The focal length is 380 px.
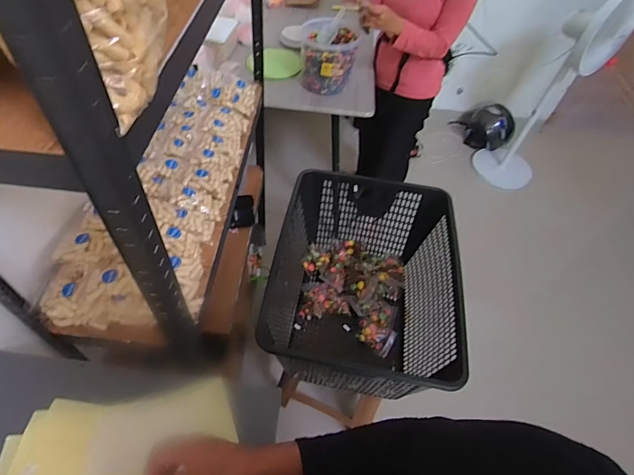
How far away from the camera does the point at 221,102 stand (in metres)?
1.033

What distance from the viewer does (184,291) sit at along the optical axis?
67.9 cm

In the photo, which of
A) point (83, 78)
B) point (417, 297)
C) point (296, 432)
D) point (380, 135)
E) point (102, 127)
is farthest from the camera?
point (380, 135)

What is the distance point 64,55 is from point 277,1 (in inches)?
64.17

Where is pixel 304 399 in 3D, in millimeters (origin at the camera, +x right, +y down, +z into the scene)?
(-42, 530, 1258)

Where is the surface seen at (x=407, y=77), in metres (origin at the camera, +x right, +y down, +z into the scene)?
(0.310, -0.553, 1.355)

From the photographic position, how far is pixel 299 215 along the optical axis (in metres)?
1.069

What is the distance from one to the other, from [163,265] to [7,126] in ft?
0.744

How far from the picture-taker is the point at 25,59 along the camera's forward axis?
0.258 meters

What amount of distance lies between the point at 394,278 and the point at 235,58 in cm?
101.8

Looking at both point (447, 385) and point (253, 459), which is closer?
point (253, 459)

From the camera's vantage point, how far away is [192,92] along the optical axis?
41.23 inches

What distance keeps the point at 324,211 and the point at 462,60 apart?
4.651 feet

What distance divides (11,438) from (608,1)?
1.974m

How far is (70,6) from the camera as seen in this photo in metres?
0.257

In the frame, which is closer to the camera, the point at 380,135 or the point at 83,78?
the point at 83,78

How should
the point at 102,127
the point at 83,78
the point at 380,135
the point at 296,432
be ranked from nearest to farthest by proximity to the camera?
the point at 83,78, the point at 102,127, the point at 296,432, the point at 380,135

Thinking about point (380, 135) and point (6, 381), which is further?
point (380, 135)

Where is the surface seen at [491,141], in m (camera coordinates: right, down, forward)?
(0.896, -0.496, 2.059)

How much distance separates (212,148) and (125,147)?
56.5 cm

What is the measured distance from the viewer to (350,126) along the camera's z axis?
2199 millimetres

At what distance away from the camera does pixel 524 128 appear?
1.909 meters

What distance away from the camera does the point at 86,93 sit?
293mm
